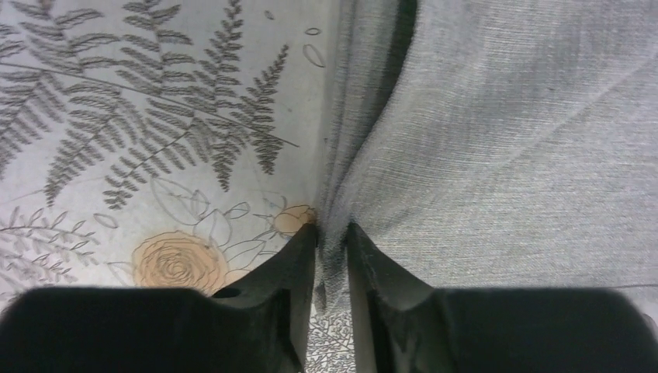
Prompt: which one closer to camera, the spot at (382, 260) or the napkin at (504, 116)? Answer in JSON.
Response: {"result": "spot at (382, 260)"}

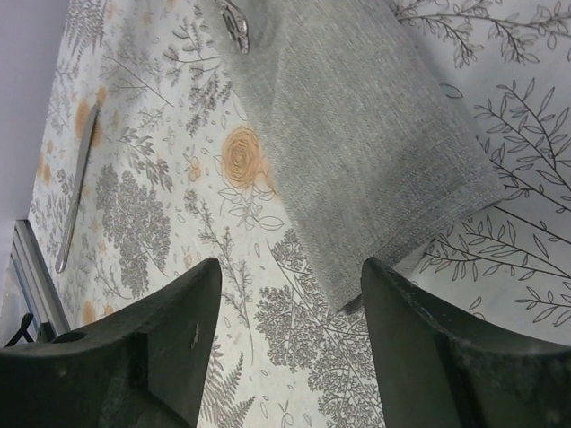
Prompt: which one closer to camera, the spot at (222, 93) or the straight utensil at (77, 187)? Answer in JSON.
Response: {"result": "spot at (222, 93)"}

